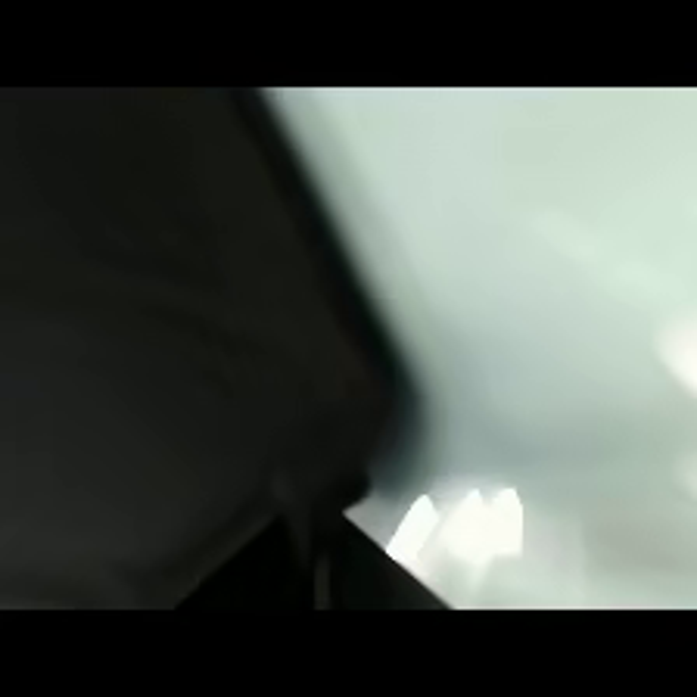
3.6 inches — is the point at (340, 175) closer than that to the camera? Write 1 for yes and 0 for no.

0

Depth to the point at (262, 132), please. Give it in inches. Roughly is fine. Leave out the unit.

5

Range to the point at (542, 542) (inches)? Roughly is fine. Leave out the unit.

6

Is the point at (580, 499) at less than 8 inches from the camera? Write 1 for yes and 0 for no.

1

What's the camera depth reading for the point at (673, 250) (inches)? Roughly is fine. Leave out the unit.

4

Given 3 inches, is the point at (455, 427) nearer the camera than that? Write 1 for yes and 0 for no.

0

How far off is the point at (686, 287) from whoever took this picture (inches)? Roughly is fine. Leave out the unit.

4

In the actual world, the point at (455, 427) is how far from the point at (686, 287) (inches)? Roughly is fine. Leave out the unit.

2

